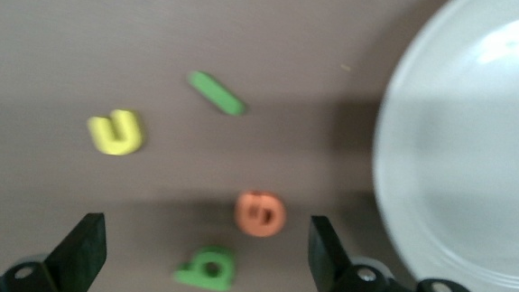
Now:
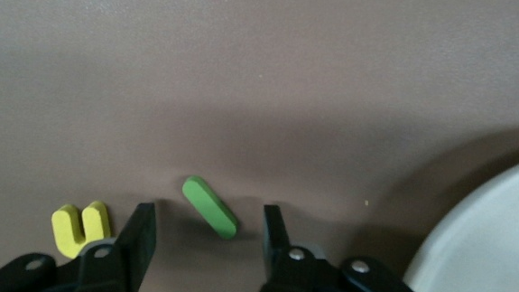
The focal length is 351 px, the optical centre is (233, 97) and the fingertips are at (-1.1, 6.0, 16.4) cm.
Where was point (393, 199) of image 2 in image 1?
[366, 62]
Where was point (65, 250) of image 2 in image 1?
[108, 149]
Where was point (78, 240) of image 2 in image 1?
[118, 139]
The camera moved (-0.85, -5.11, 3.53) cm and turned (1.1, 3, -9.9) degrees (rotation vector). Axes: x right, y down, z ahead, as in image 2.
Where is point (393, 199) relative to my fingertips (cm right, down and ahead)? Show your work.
Same point in image 1: (366, 62)
Lens distortion: small
Corrected for the turn = (366, 62) rotated by (-1.1, -3, 9.9) degrees = (349, 91)
Shift in y = 91 - 199 = -108 px
Pixels from centre = 91 - 97 = -6 px
Depth = (focal length * move down - pixels from centre * move ahead) / shift = (351 * (-5.11) - (-6) * 3.53) / (-108) = (-1793.61 - (-21.18)) / (-108) = -1772.43 / (-108) = 16.4 cm
Right of the camera = (x - centre x) * depth / focal length = (393 - 233) * 16.4 / 351 = 7.5 cm
Down from the camera = (y - centre y) * depth / focal length = (199 - 97) * 16.4 / 351 = 4.8 cm
Offset = (right, down, depth) - fingertips = (7.5, 4.8, 16.4) - (-1.1, 6.0, 16.4) = (8.6, -1.2, 0.0) cm
Between the fingers? no
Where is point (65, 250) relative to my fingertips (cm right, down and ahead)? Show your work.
Same point in image 1: (108, 149)
Lens distortion: small
Corrected for the turn = (108, 149) rotated by (-1.1, -3, 9.9) degrees = (79, 133)
Shift in y = 133 - 250 = -117 px
Pixels from centre = 133 - 97 = 36 px
Depth = (focal length * move down - pixels from centre * move ahead) / shift = (351 * (-5.11) - 36 * 3.53) / (-117) = (-1793.61 - 127.08) / (-117) = -1920.69 / (-117) = 16.4 cm
Right of the camera: about -8.0 cm
Down from the camera: about 7.3 cm
Offset = (right, down, depth) - fingertips = (-8.0, 7.3, 16.4) - (-1.1, 6.0, 16.4) = (-6.9, 1.3, 0.0) cm
Between the fingers? no
